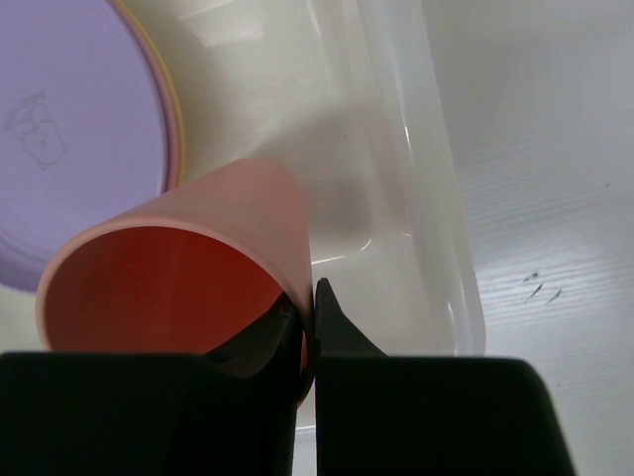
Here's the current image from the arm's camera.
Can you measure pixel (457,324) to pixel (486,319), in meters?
0.021 meters
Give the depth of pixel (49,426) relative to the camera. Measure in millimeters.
30 millimeters
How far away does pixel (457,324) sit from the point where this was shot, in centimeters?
28.4 centimeters
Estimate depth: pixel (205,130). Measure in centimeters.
25.3 centimeters
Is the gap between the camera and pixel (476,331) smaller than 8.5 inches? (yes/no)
no
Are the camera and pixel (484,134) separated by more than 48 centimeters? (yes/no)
no
